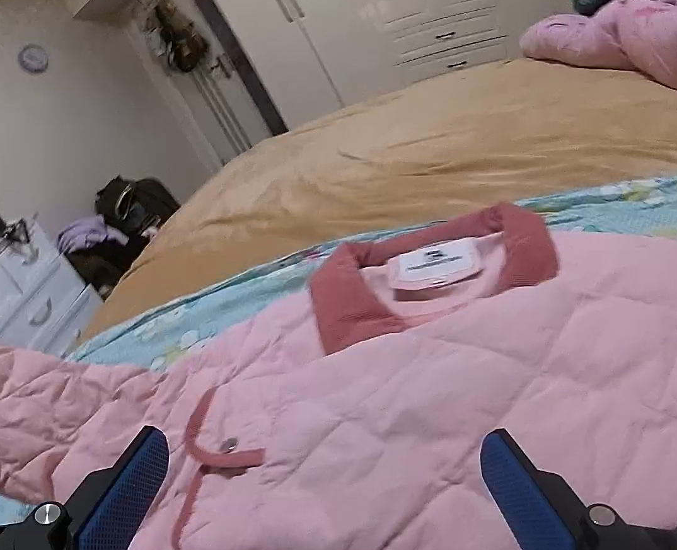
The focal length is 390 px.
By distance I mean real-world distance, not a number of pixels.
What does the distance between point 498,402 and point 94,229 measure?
183.5cm

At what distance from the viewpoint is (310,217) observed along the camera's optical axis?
0.627m

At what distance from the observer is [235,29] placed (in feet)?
6.806

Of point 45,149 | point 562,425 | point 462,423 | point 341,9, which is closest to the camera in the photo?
point 562,425

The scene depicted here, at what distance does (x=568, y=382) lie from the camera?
171 mm

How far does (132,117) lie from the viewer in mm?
2463

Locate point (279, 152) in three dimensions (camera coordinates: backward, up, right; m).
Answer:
(-1.255, 0.416, -0.194)

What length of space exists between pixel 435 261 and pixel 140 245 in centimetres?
163.8

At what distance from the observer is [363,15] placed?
197.9cm

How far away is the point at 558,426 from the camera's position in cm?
15.4

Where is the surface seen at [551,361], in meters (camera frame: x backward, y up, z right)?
(-0.187, -0.044, 0.118)

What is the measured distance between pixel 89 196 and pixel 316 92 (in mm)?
1543

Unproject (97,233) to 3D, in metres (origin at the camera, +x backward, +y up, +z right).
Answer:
(-1.531, 0.225, -1.099)

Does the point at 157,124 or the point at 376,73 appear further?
the point at 157,124

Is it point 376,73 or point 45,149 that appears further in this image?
point 376,73

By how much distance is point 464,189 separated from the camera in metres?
0.498

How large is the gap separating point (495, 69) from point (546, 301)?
4.363 feet

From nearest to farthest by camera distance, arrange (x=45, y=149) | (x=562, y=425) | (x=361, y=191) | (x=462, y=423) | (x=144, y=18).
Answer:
(x=562, y=425), (x=462, y=423), (x=361, y=191), (x=45, y=149), (x=144, y=18)

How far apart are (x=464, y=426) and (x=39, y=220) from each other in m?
2.184

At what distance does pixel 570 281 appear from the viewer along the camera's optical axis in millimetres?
225

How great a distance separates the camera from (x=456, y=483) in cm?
15.9

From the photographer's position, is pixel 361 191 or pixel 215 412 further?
pixel 361 191

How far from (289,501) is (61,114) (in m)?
2.636
